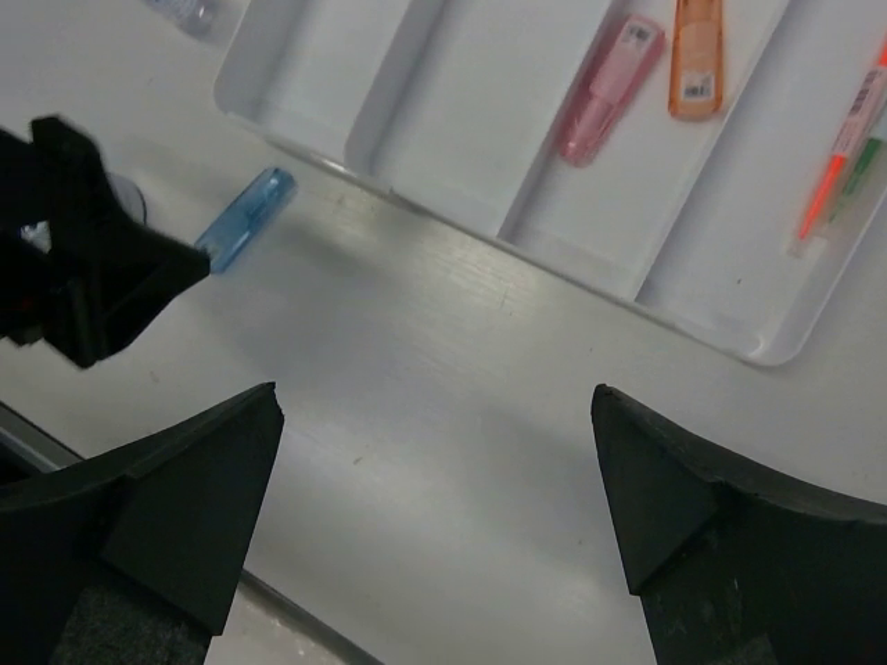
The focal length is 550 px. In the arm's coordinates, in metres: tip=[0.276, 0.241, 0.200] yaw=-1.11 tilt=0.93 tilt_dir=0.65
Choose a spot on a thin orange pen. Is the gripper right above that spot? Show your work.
Thin orange pen: pixel (851, 137)
Where the gripper would land: (523, 372)
Offset right in the image: about 0.173 m
Offset up in the image: about 0.124 m
Image right, in the arm's axes = (cos(yaw), sin(yaw)) = (cos(-1.11), sin(-1.11)) = (0.445, -0.896)
Image up, in the arm's axes = (-sin(yaw), cos(yaw)) = (0.896, 0.445)
Move = offset right * image right + offset up * image up = 0.173 * (0.445, -0.896) + 0.124 * (0.896, 0.445) = (0.188, -0.100) m
New position = tip + move = (0.276, 0.241) + (0.188, -0.100) = (0.464, 0.141) m
Distance to move = sqrt(0.188^2 + (-0.100)^2) = 0.213 m
Lined up (within 0.02 m)? 0.213 >= 0.02, so no
